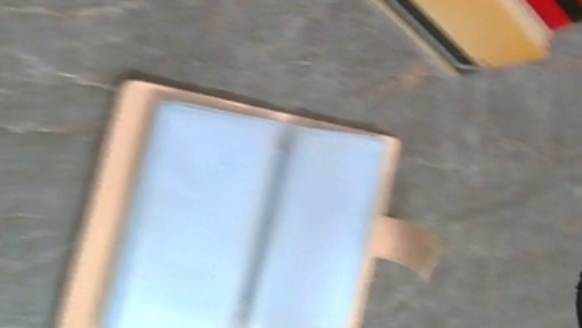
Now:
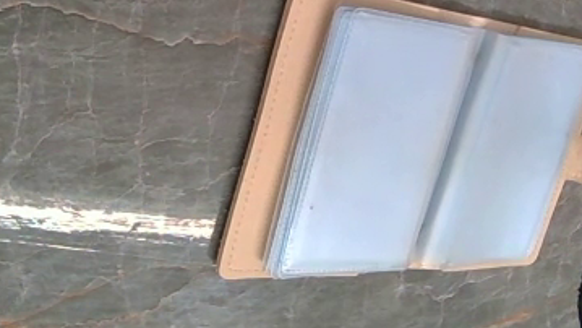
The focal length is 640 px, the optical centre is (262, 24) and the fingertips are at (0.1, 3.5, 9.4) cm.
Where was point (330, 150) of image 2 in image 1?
[155, 225]
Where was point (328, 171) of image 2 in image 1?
[154, 243]
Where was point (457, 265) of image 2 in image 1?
out of view
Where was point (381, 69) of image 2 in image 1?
[198, 153]
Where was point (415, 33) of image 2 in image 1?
[227, 124]
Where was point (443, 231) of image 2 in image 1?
[265, 302]
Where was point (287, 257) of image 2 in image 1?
[119, 324]
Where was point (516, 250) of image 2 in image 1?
[334, 323]
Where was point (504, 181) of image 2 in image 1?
[317, 256]
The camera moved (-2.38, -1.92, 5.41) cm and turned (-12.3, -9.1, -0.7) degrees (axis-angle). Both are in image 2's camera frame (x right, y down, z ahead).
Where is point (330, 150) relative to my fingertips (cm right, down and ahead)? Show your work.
In image 1: (155, 225)
Lens distortion: small
Without the rotation = (155, 225) rotated by (12.3, 9.1, 0.7) degrees = (259, 79)
Disparity in x = 259 − 330 = -71 px
Pixels from centre = 259 − 262 = -3 px
Depth = (focal length × move right − pixels from centre × move ahead) ÷ disparity = (640 × (-2.38) − (-3) × 5.41) ÷ (-71) = (-1523.2 − (-16.23)) ÷ (-71) = -1506.97 ÷ (-71) = 21.2 cm
Right of the camera = (x − centre x) × depth ÷ focal length = (330 − 262) × 21.2 ÷ 640 = 2.3 cm
Down from the camera = (y − centre y) × depth ÷ focal length = (150 − 24) × 21.2 ÷ 640 = 4.2 cm
From the fingertips = (right, down, depth) − fingertips = (2.3, 4.2, 21.2) − (0.1, 3.5, 9.4) = (2.2, 0.7, 11.8) cm
Would the fingertips close on that exact spot? no
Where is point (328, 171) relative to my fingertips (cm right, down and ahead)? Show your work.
In image 1: (154, 243)
Lens distortion: small
Without the rotation = (154, 243) rotated by (12.3, 9.1, 0.7) degrees = (258, 95)
Disparity in y = 95 − 171 = -76 px
Pixels from centre = 95 − 24 = 71 px
Depth = (focal length × move down − pixels from centre × move ahead) ÷ disparity = (640 × (-1.92) − 71 × 5.41) ÷ (-76) = (-1228.8 − 384.11) ÷ (-76) = -1612.91 ÷ (-76) = 21.2 cm
Right of the camera = (x − centre x) × depth ÷ focal length = (328 − 262) × 21.2 ÷ 640 = 2.2 cm
Down from the camera = (y − centre y) × depth ÷ focal length = (171 − 24) × 21.2 ÷ 640 = 4.9 cm
From the fingertips = (right, down, depth) − fingertips = (2.2, 4.9, 21.2) − (0.1, 3.5, 9.4) = (2.1, 1.4, 11.8) cm
Would the fingertips close on that exact spot? no
